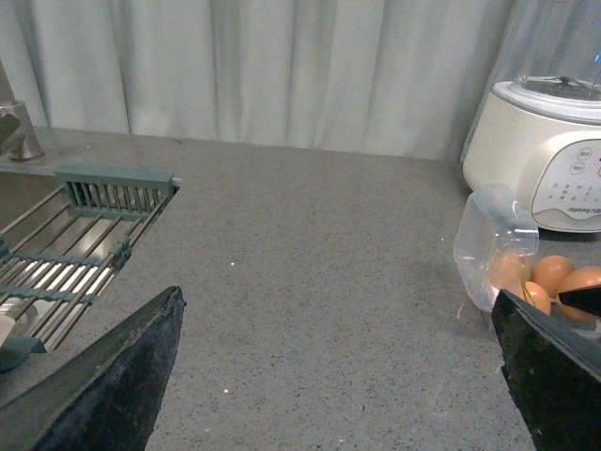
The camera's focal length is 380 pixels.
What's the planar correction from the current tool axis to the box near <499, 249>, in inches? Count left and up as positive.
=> -6.7, -4.5
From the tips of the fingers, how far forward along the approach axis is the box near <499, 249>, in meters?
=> 0.203
